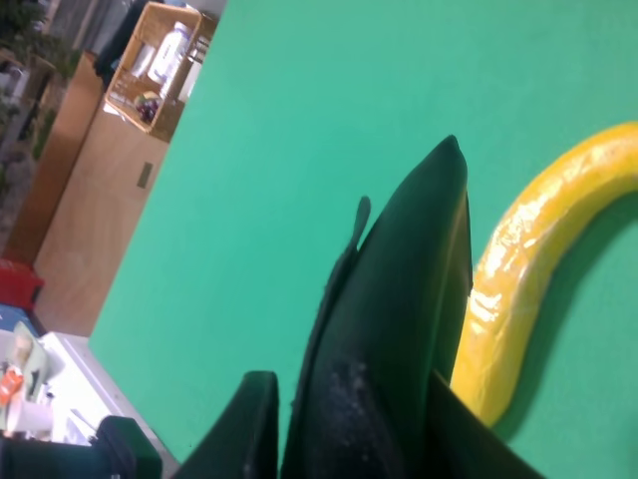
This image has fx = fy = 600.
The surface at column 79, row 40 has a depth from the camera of 387.9 centimetres.
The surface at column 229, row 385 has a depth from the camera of 51.0 centimetres.
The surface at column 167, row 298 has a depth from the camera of 63.7 centimetres.
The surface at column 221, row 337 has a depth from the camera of 54.3 centimetres.
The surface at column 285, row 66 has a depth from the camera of 62.8 centimetres.
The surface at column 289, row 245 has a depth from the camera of 51.8 centimetres.
